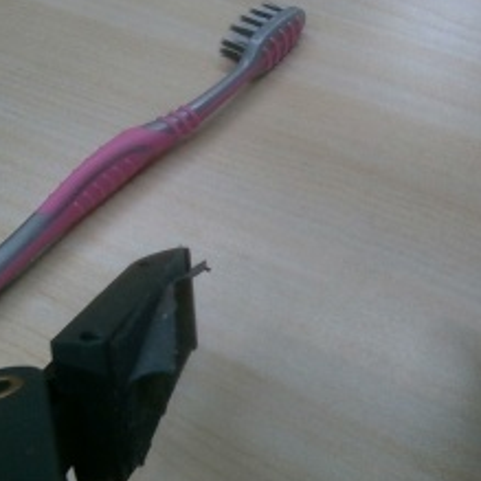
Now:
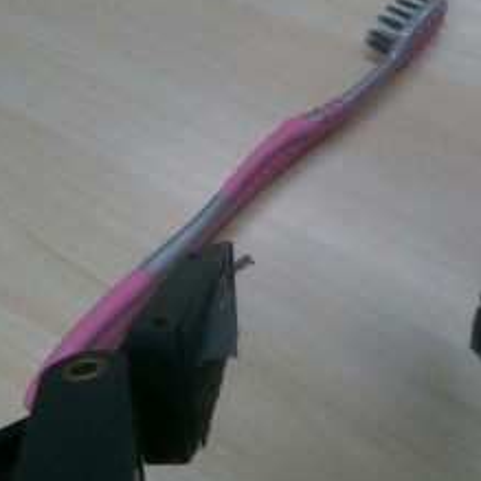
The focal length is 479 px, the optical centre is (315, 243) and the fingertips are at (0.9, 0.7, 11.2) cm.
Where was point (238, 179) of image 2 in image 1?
[62, 194]
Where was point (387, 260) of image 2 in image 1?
[235, 277]
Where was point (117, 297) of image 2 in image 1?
out of view
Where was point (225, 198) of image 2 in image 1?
[45, 217]
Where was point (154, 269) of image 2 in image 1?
out of view
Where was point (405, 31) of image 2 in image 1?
[256, 39]
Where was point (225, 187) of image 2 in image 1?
[45, 204]
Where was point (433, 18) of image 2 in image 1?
[288, 27]
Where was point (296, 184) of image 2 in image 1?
[137, 201]
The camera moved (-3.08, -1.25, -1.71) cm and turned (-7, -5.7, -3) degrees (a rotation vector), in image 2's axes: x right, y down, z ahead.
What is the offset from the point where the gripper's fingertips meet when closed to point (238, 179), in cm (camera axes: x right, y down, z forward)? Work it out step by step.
Same point in image 1: (62, 194)
Lens distortion: small
Corrected for the turn = (62, 194) rotated by (7, 5.7, 3) degrees = (120, 126)
Disparity in x = 120 - 238 = -118 px
Pixels from centre = 120 - 315 = -195 px
Depth = (focal length * move right - pixels from centre * move ahead) / disparity = (479 * (-3.08) - (-195) * (-1.71)) / (-118) = (-1475.32 - 333.45) / (-118) = -1808.77 / (-118) = 15.3 cm
Right of the camera = (x - centre x) * depth / focal length = (238 - 315) * 15.3 / 479 = -2.5 cm
Down from the camera = (y - centre y) * depth / focal length = (179 - 243) * 15.3 / 479 = -2.0 cm
Offset = (right, down, depth) - fingertips = (-2.5, -2.0, 15.3) - (0.9, 0.7, 11.2) = (-3.4, -2.7, 4.1) cm
Between the fingers? no
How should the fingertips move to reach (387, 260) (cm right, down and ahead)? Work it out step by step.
Same point in image 1: (235, 277)
Lens distortion: small
Corrected for the turn = (235, 277) rotated by (7, 5.7, 3) degrees = (283, 215)
Disparity in x = 283 - 387 = -104 px
Pixels from centre = 283 - 315 = -32 px
Depth = (focal length * move right - pixels from centre * move ahead) / disparity = (479 * (-3.08) - (-32) * (-1.71)) / (-104) = (-1475.32 - 54.72) / (-104) = -1530.04 / (-104) = 14.7 cm
Right of the camera = (x - centre x) * depth / focal length = (387 - 315) * 14.7 / 479 = 2.2 cm
Down from the camera = (y - centre y) * depth / focal length = (260 - 243) * 14.7 / 479 = 0.5 cm
Offset = (right, down, depth) - fingertips = (2.2, 0.5, 14.7) - (0.9, 0.7, 11.2) = (1.3, -0.2, 3.5) cm
Between the fingers? no
